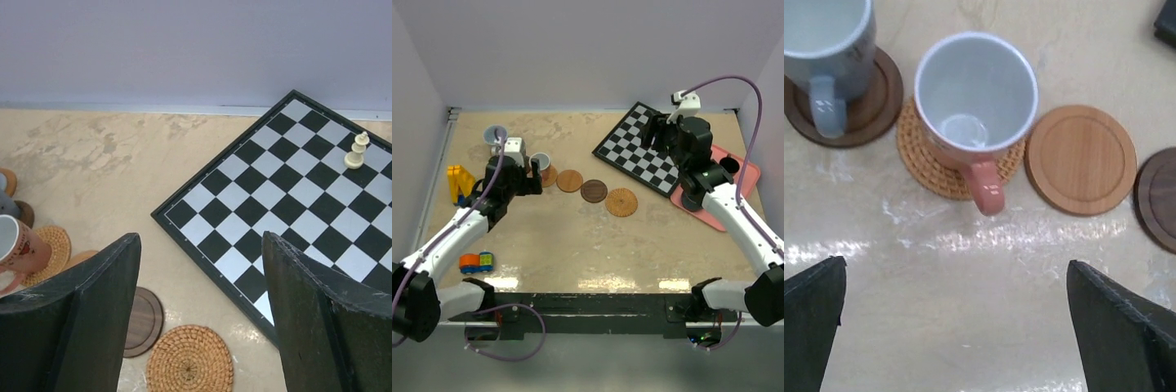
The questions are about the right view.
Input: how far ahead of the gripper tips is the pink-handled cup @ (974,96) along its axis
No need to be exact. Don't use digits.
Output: fifteen centimetres
